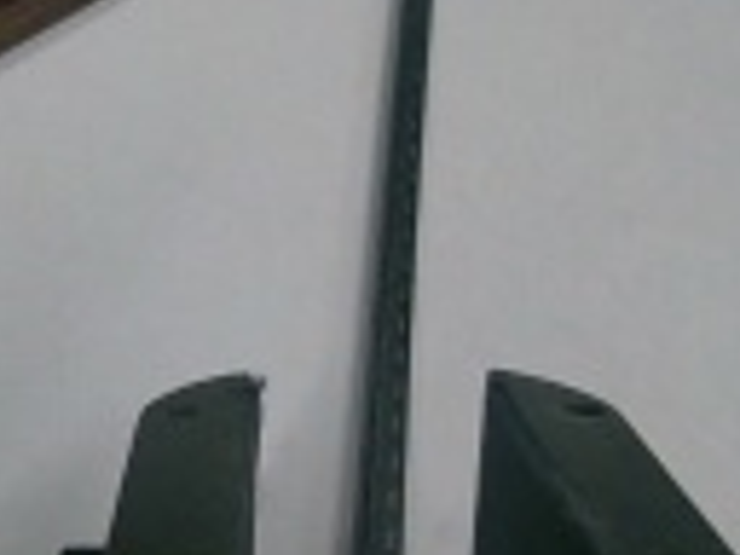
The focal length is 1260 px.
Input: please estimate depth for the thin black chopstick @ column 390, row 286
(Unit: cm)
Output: 16.5 centimetres
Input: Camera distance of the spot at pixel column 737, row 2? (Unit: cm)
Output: 22.5 centimetres
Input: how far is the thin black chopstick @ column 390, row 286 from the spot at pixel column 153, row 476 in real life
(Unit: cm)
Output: 8.1 centimetres
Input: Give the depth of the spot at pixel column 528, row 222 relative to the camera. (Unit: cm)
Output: 18.0 centimetres
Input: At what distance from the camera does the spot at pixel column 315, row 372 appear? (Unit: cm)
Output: 15.4 centimetres
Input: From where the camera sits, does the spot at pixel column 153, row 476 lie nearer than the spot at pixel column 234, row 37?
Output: yes
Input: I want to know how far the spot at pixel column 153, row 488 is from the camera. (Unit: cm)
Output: 8.5 centimetres
